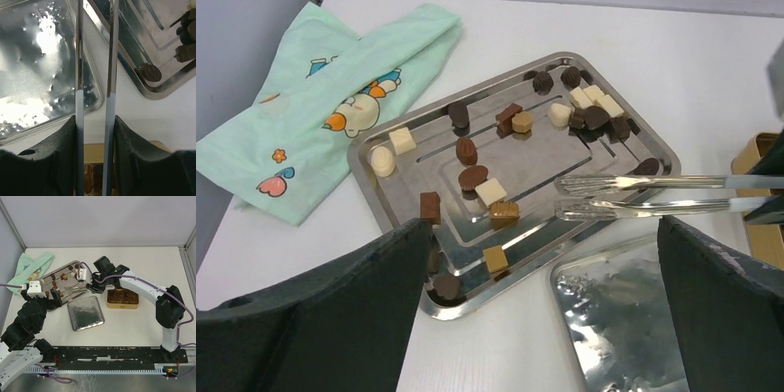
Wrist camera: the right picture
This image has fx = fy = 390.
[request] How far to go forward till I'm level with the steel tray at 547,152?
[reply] Estimated 10.1 in.
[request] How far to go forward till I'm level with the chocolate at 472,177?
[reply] Estimated 8.1 in.
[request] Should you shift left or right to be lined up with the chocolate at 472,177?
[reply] Confirmed: left.
